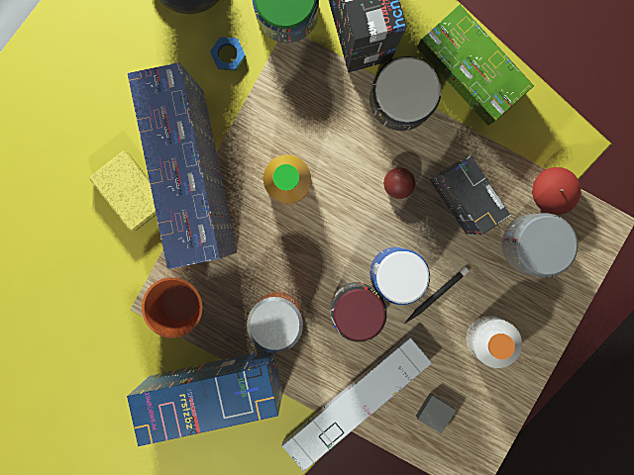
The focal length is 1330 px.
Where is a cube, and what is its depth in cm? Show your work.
Position in the image: (435, 413)
Opposite edges: (422, 405), (448, 421)
Span in pixels = sqrt((448 - 422)**2 + (421 - 405)**2) = 31 px
Actual span ~ 3.8 cm
Depth = focal length * actual span / span in pixels = 1330 * 3.8 / 31 = 163.0 cm
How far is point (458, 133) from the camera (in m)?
1.68
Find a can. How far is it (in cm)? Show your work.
Position in the image: (275, 323)
Opposite edges: (255, 343), (297, 301)
Span in pixels = sqrt((297 - 255)**2 + (343 - 301)**2) = 59 px
Actual span ~ 7.1 cm
Depth = focal length * actual span / span in pixels = 1330 * 7.1 / 59 = 160.1 cm
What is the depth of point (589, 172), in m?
2.49
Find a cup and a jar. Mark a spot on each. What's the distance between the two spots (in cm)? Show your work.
Cup: pixel (171, 307), depth ~ 167.8 cm
Jar: pixel (404, 93), depth ~ 156.0 cm
Difference across the image ~ 38.4 cm
Depth difference = 167.8 - 156.0 = 11.8 cm
Total distance = sqrt(difference across the image**2 + depth difference**2) = sqrt(38.4**2 + 11.8**2) = 40.2 cm
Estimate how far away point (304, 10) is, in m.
1.56
